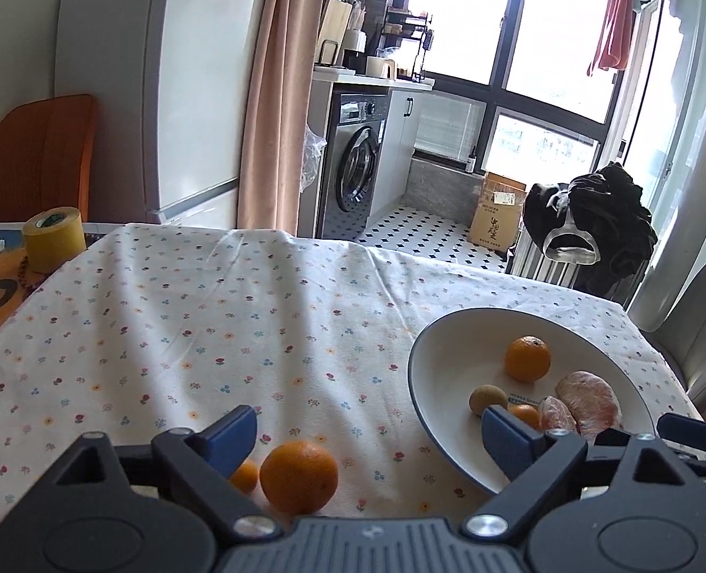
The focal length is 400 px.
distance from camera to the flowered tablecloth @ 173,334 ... 11.9 inches
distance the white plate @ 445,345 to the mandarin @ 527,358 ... 2.8 inches
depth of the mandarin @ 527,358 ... 11.6 inches
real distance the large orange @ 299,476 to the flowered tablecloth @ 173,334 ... 7.1 inches
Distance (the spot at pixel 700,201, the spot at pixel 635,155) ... 34.1 inches
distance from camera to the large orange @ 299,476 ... 7.2 inches
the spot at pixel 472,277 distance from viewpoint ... 18.3 inches
